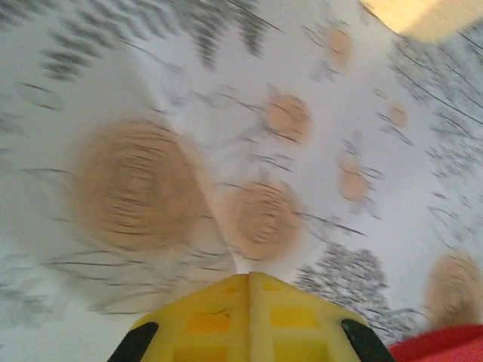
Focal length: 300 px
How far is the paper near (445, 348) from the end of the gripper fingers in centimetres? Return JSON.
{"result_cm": 9.4}
